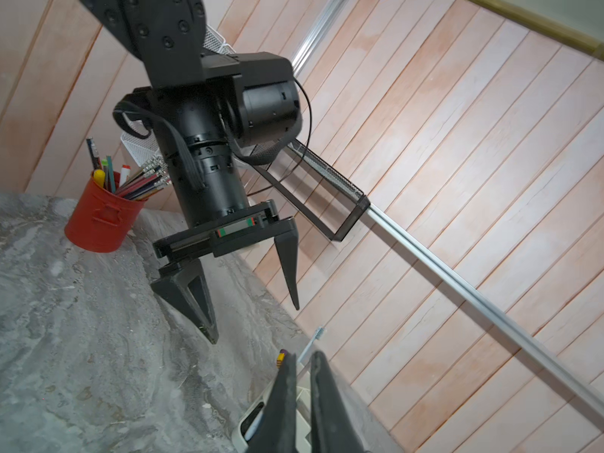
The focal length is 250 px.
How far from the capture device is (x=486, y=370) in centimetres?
59.7

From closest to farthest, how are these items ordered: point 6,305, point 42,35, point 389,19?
point 6,305 < point 42,35 < point 389,19

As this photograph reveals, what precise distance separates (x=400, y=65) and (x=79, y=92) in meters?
0.804

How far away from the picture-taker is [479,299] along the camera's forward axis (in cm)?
60.9

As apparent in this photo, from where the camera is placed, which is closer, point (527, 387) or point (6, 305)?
point (6, 305)

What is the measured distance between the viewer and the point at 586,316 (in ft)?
1.767

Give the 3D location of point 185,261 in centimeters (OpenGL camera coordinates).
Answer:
(-10.0, -2.8, -21.9)

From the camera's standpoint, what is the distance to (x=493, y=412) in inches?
22.89

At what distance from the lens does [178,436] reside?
1.110 ft

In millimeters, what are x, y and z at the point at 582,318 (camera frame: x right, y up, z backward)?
(608, -184, -541)

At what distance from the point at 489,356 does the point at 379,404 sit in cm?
29.2

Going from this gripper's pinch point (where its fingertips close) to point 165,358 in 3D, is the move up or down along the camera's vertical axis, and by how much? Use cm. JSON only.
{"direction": "down", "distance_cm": 14.7}

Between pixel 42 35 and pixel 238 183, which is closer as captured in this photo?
pixel 238 183

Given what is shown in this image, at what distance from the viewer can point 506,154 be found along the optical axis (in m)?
0.625

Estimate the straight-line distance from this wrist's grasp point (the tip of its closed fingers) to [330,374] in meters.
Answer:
0.017

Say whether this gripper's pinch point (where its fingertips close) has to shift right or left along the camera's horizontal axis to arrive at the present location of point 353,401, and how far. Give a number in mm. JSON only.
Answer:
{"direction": "right", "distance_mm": 132}

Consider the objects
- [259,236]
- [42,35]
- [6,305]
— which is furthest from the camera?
[42,35]

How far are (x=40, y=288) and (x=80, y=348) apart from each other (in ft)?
0.353

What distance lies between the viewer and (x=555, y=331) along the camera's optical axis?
556 mm

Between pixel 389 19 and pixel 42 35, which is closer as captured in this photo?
pixel 42 35

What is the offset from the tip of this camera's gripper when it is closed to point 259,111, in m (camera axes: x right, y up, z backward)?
(-0.038, 0.141, -0.118)

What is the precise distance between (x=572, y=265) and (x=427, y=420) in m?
0.474

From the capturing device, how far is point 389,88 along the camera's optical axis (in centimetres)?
76.3

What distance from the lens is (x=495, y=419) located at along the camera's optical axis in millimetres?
579

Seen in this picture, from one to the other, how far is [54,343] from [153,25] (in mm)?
377

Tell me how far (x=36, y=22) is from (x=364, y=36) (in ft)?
2.630

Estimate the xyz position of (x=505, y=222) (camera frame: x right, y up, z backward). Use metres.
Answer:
(0.500, 0.010, -0.612)
